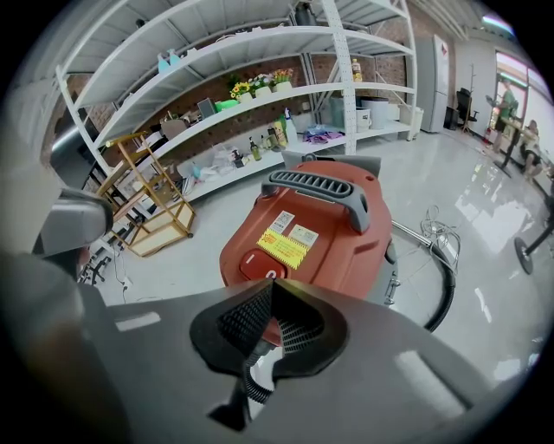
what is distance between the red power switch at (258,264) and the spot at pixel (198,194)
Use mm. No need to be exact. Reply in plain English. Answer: distance from the red power switch at (258,264) to the spot at pixel (198,194) is roughly 1039 mm
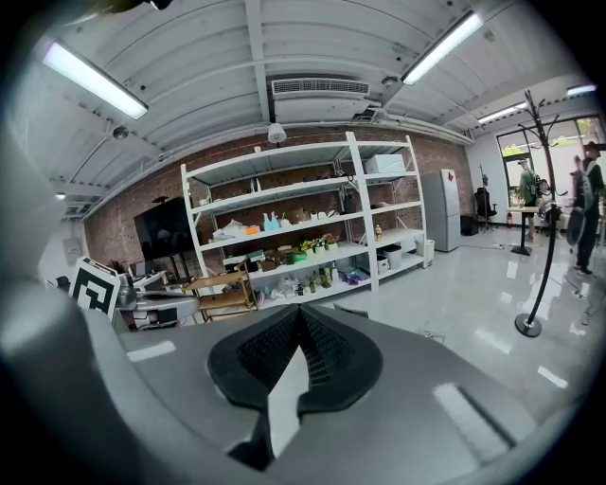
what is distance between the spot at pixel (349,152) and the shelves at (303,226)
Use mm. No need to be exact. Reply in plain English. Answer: distance from the spot at pixel (349,152) to the shelves at (303,226) is roughly 1213 mm
